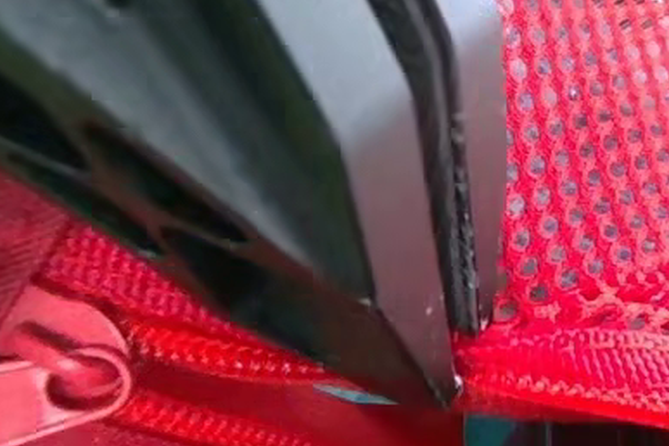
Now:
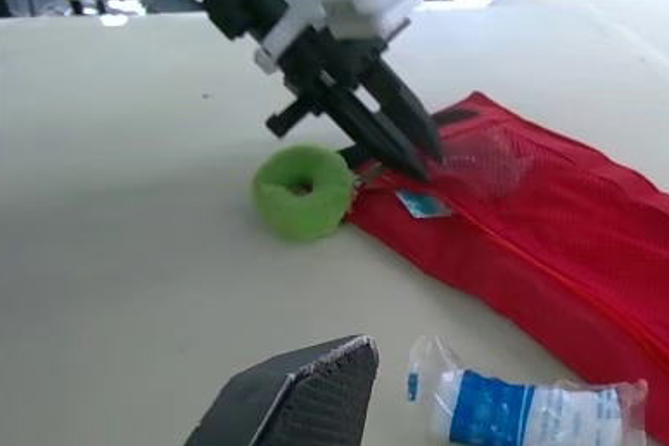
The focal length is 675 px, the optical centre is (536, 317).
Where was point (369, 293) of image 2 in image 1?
out of view
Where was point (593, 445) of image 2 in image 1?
out of view
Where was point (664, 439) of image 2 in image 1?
out of view
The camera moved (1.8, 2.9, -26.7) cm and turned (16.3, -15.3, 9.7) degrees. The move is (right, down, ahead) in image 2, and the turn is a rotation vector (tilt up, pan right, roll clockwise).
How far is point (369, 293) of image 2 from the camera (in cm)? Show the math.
Same point in image 1: out of view, so can't triangulate
Depth: about 37.2 cm
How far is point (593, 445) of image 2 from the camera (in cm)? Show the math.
Same point in image 1: out of view, so can't triangulate
Depth: about 29.6 cm
